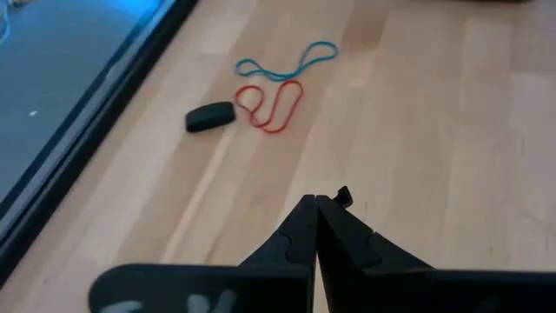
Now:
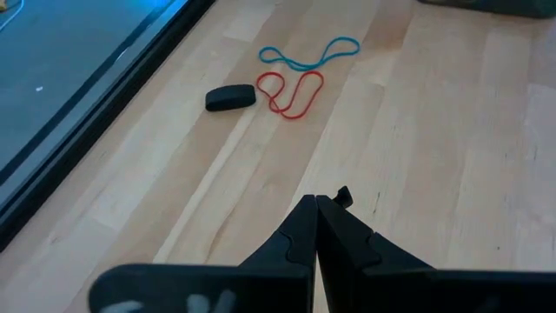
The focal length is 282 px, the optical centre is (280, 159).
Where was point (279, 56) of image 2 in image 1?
[256, 67]
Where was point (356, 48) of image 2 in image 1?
[334, 52]
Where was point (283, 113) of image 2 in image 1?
[264, 127]
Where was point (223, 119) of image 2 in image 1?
[205, 139]
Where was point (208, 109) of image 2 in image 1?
[188, 130]
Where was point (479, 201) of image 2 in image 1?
[468, 201]
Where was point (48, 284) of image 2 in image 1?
out of view
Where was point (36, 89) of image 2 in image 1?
[31, 114]
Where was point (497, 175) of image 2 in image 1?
[485, 172]
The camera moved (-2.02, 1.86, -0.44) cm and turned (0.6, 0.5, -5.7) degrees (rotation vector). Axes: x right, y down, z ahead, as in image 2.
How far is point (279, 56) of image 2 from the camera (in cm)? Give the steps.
Same point in image 1: (256, 67)
Lens distortion: small
With the camera's turn undone = (256, 67) rotated by (-0.6, -0.5, 5.7) degrees = (263, 68)
Parallax in x = 263 − 279 = -16 px
Pixels from centre = 263 − 280 = -17 px
Depth = (focal length × move right − pixels from centre × move ahead) / parallax = (282 × (-2.02) − (-17) × (-0.44)) / (-16) = (-569.64 − 7.48) / (-16) = -577.12 / (-16) = 36.1 cm
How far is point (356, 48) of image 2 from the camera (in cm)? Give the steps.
Same point in image 1: (334, 52)
Lens distortion: small
With the camera's turn undone = (334, 52) rotated by (-0.6, -0.5, 5.7) degrees = (341, 61)
Parallax in x = 341 − 356 = -15 px
Pixels from centre = 341 − 280 = 61 px
Depth = (focal length × move right − pixels from centre × move ahead) / parallax = (282 × (-2.02) − 61 × (-0.44)) / (-15) = (-569.64 − (-26.84)) / (-15) = -542.8 / (-15) = 36.2 cm
